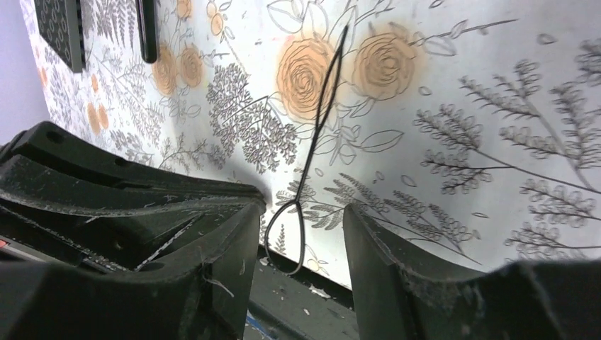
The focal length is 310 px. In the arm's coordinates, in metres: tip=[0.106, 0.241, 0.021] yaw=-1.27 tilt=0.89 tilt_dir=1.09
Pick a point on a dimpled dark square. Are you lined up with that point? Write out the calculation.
Dimpled dark square: pixel (57, 24)
Spot straight below the gripper: (324, 200)
Offset right in the picture ≈ -0.386 m
Offset up in the picture ≈ 0.127 m
Picture right, in the arm's axes = (cos(yaw), sin(yaw)) = (cos(-1.27), sin(-1.27)) = (0.296, -0.955)
Picture up, in the arm's axes = (-sin(yaw), cos(yaw)) = (0.955, 0.296)
Move = offset right × picture right + offset up × picture up = -0.386 × (0.296, -0.955) + 0.127 × (0.955, 0.296) = (0.007, 0.406) m
Target = tip + move = (0.106, 0.241) + (0.007, 0.406) = (0.113, 0.647) m
Distance to move = √(0.007² + 0.406²) = 0.406 m
Lined up (within 0.02 m)? 0.406 ≥ 0.02, so no
